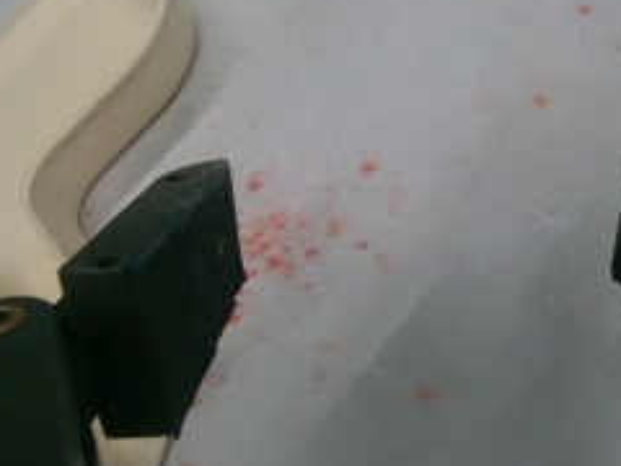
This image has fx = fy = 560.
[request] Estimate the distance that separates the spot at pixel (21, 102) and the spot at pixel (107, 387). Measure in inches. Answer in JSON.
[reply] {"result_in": 6}
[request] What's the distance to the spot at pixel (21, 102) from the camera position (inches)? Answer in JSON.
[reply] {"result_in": 8}
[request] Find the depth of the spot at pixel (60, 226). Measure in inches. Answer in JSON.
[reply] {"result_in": 6}
